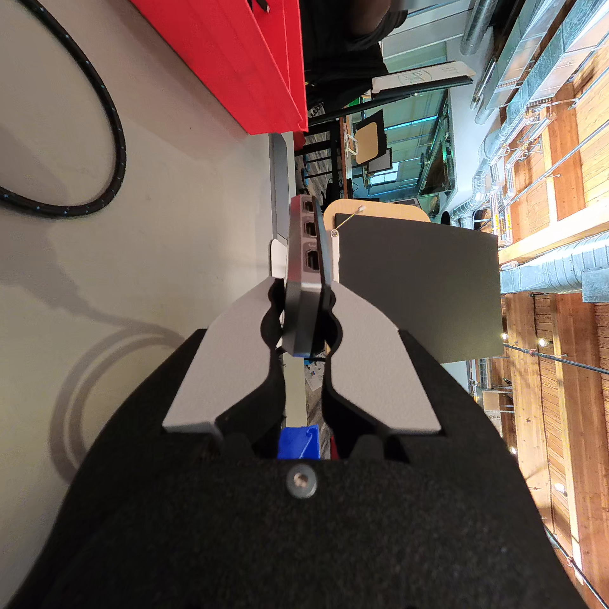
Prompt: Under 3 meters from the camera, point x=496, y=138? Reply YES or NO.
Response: NO

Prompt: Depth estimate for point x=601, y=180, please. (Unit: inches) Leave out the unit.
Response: 117

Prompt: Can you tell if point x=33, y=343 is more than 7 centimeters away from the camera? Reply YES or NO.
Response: YES

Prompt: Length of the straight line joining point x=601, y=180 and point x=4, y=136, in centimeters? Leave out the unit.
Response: 480

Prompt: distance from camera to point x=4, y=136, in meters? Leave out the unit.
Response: 0.15

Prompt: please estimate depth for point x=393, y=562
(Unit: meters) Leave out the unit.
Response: 0.04

